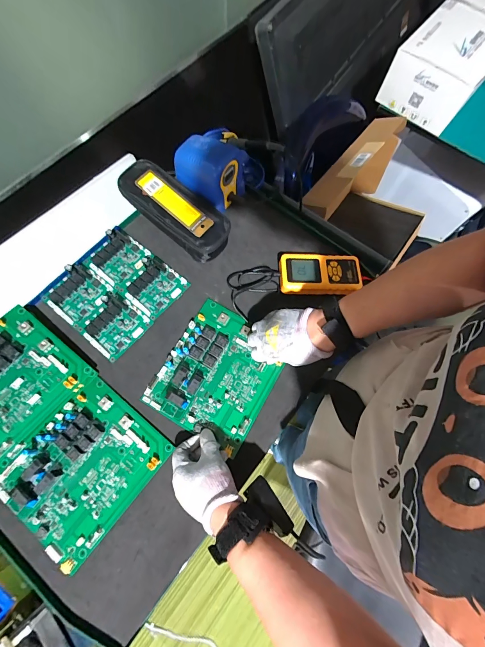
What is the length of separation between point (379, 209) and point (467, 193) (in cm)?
33.2

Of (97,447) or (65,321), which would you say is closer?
(97,447)

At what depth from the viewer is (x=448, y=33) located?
70.5cm

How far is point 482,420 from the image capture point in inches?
6.79

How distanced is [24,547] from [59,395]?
0.202 metres

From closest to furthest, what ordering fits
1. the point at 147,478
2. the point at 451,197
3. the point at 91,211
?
the point at 147,478 < the point at 91,211 < the point at 451,197

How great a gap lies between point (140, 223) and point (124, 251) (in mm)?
68

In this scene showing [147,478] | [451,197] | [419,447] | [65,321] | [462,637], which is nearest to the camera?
[462,637]

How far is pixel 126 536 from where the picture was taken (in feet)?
1.362

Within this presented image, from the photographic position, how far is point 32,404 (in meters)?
0.443

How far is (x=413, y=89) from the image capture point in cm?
73.7

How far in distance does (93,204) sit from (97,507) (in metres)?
0.725

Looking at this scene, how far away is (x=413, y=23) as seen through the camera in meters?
1.115

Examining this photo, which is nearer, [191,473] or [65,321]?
[191,473]

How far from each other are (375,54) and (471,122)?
479 mm

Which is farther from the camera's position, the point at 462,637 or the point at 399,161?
the point at 399,161

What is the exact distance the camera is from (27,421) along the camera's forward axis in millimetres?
438

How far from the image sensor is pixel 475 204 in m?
1.004

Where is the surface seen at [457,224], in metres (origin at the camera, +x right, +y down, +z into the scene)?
(0.763, -0.349, 1.058)

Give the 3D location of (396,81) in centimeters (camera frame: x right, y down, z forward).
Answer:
(38.1, -59.7, 73.7)

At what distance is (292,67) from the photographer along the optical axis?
33.90 inches

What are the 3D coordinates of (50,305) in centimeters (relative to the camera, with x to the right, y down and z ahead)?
(-32.7, -3.1, 51.1)

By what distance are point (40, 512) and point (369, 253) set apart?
71.1cm
